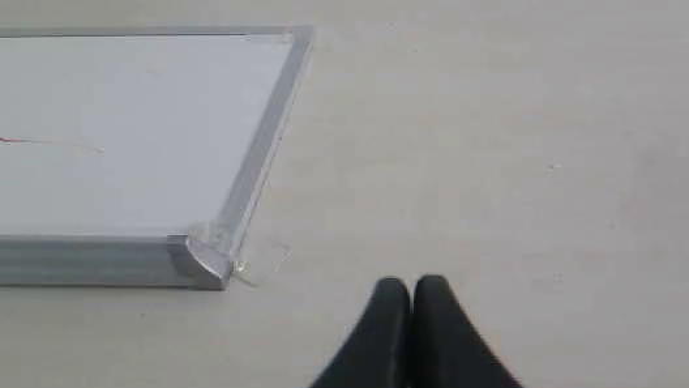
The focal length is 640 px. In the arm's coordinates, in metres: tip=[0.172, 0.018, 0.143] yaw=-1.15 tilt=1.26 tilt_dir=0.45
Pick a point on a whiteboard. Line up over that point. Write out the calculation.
Whiteboard: pixel (132, 126)
Spot straight below the gripper: below the image
Gap right in the image ≈ -0.217 m
Gap up in the image ≈ 0.312 m
Image right, in the arm's axes = (cos(yaw), sin(yaw)) = (cos(-1.15), sin(-1.15)) = (0.408, -0.913)
Image up, in the arm's axes = (-sin(yaw), cos(yaw)) = (0.913, 0.408)
Move = gap right × image right + gap up × image up = -0.217 × (0.408, -0.913) + 0.312 × (0.913, 0.408) = (0.196, 0.325) m
New position = tip + move = (0.172, 0.018) + (0.196, 0.325) = (0.368, 0.343) m
Distance to move = √(0.196² + 0.325²) = 0.380 m
Lined up already (within 0.02 m)? 0.380 ≥ 0.02, so no
